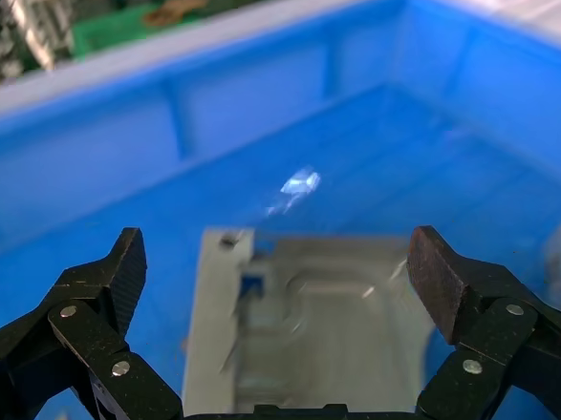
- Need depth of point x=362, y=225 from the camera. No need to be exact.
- 28 cm.
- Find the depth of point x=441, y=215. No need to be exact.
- 29 cm.
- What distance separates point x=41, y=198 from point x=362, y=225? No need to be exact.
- 21 cm.
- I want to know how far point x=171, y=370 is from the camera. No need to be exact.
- 21 cm.
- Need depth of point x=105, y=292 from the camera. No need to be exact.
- 12 cm.
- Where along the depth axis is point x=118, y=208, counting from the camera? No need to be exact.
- 28 cm.
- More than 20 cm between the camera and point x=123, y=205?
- Yes.
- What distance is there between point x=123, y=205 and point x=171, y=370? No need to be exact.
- 13 cm.
